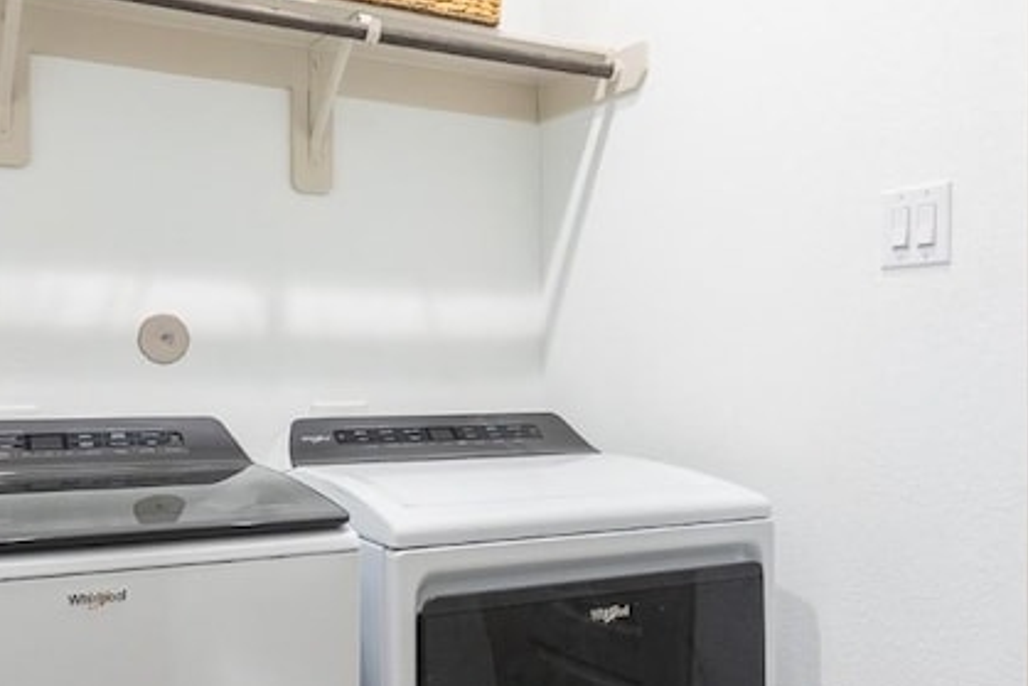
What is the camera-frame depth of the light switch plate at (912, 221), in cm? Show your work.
Edge pixels: (916, 187), (916, 268)
Actual span parallel to the image plane ≈ 12.3 cm
Apparent span = 268 - 187 = 81 px
Focal length ≈ 1100 px
Distance from the camera = focal length * actual span / apparent span = 1100 * 12.3 / 81 = 167.0 cm
